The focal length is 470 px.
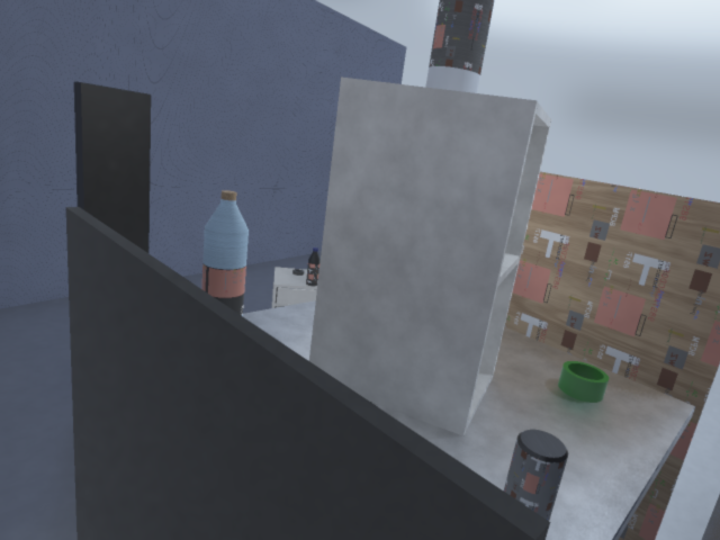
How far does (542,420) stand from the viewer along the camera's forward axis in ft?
2.829

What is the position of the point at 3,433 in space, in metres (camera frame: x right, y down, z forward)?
(-1.414, 0.655, 2.014)

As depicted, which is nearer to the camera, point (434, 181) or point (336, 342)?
point (434, 181)

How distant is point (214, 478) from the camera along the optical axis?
0.551 m

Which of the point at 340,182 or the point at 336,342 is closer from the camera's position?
the point at 340,182

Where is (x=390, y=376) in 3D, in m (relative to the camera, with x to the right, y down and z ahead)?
(0.057, 0.190, 0.832)

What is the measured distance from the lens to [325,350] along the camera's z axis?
34.91 inches

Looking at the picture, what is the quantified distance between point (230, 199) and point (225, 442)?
0.592m

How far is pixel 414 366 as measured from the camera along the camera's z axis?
80.6 cm

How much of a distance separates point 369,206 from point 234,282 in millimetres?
393

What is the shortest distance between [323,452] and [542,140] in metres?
0.717

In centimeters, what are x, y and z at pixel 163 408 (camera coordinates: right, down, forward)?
(-25.6, 18.3, 64.2)

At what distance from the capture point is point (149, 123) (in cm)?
215.1

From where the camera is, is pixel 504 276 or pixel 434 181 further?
pixel 504 276

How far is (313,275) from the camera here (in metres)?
2.538

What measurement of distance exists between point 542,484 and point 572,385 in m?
0.457

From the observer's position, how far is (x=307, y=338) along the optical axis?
109.5 centimetres

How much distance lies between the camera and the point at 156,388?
2.140ft

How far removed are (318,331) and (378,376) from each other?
14.1cm

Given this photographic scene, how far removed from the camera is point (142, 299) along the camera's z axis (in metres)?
0.659

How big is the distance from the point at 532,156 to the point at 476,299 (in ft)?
1.090
